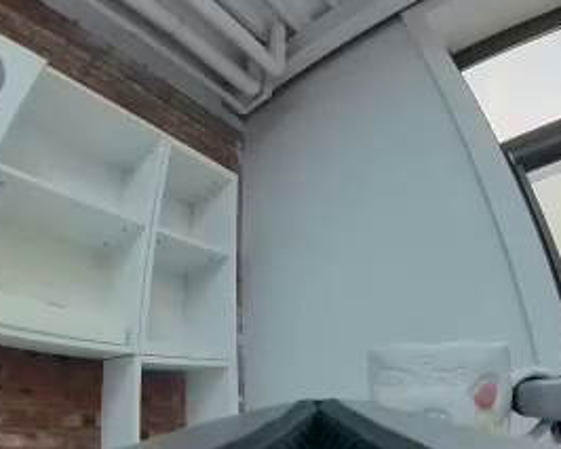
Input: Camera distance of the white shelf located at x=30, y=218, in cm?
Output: 72.7 cm
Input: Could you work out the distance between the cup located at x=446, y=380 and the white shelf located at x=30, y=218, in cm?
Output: 94.6 cm
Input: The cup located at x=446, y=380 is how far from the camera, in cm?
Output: 15.1 cm
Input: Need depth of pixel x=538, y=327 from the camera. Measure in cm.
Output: 63.4 cm
